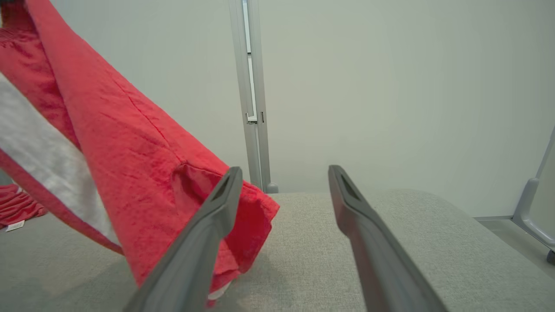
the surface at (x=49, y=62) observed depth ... 15.7 centimeters
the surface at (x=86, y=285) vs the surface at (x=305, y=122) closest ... The surface at (x=86, y=285)
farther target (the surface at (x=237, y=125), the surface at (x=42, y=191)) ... The surface at (x=237, y=125)
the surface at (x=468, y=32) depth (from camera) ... 61.3 centimeters
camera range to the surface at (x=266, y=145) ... 73.9 centimeters
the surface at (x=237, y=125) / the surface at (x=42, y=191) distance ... 57.9 centimeters
